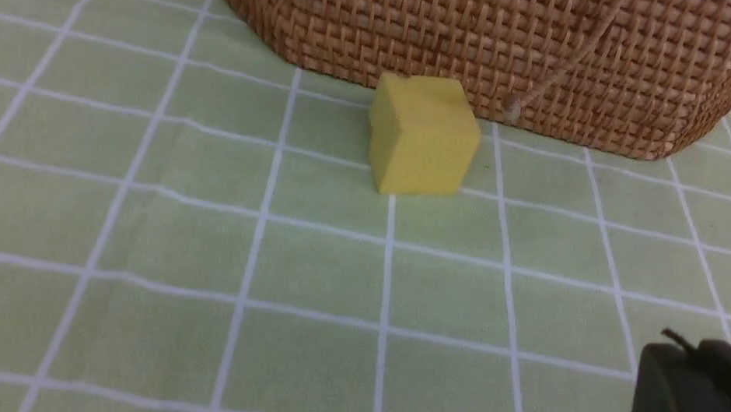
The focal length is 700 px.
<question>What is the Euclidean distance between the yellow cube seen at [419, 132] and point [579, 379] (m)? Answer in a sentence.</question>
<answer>The segment joining the yellow cube seen at [419, 132] and point [579, 379] has a length of 0.107 metres.</answer>
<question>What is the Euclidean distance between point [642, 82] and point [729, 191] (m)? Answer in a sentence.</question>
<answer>The segment joining point [642, 82] and point [729, 191] has a length of 0.104 metres.</answer>
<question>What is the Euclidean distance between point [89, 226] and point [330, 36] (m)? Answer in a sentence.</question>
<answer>The segment joining point [89, 226] and point [330, 36] has a length of 0.126 metres.</answer>
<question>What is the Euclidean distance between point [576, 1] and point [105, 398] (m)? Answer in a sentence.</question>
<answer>The segment joining point [576, 1] and point [105, 398] has a length of 0.220 metres.</answer>
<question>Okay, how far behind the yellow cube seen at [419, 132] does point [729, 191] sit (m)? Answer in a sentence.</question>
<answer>Taking the yellow cube seen at [419, 132] as the reference, point [729, 191] is farther away by 0.096 metres.</answer>
